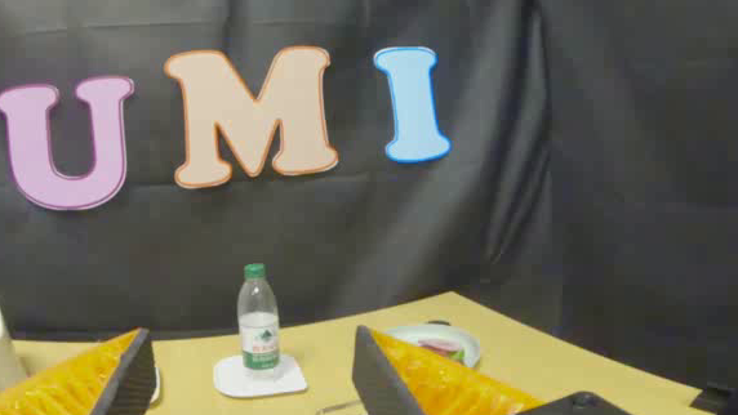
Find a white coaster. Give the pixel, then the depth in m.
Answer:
(245, 386), 0.586 m

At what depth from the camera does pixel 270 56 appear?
820 mm

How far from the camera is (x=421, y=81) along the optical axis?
3.199 ft

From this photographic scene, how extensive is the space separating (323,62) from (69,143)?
57.6 centimetres

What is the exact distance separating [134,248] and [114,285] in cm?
10.7

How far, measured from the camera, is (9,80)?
1.945 feet

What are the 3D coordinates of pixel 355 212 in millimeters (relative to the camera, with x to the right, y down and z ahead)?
(-29, 12, 940)

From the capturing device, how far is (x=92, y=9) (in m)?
0.646

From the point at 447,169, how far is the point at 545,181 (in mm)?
359

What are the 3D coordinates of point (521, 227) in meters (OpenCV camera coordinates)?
(0.445, 0.073, 1.167)

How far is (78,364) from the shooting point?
0.098 meters

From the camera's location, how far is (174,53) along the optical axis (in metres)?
0.737

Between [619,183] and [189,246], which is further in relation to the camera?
[619,183]

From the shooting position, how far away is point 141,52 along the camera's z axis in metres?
0.707

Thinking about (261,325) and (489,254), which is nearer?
(261,325)

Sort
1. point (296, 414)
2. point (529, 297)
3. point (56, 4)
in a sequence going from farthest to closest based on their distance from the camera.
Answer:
point (529, 297) > point (56, 4) > point (296, 414)

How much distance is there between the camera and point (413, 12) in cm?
95.7

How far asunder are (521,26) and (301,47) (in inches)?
26.54
